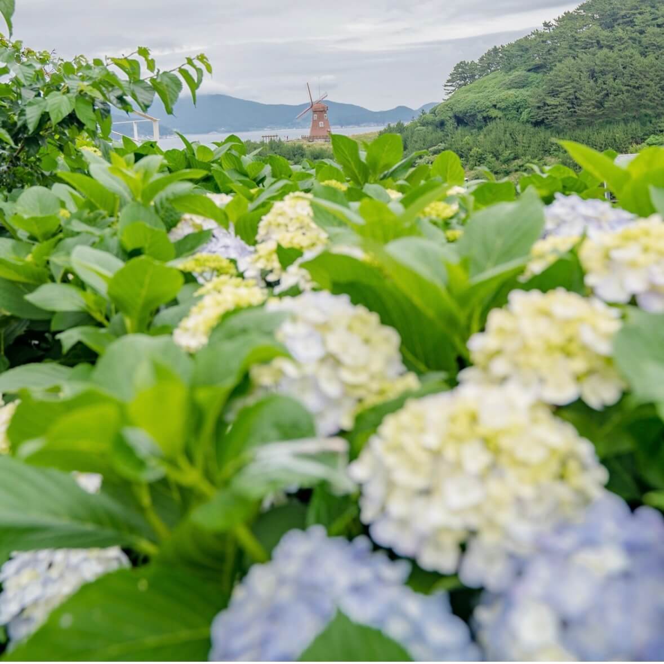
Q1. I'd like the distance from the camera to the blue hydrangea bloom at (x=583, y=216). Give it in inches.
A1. About 59.5 inches.

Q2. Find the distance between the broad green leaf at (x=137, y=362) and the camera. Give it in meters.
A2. About 1.161 meters.

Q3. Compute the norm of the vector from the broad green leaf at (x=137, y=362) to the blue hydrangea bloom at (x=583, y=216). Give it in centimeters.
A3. About 74.5 centimeters.

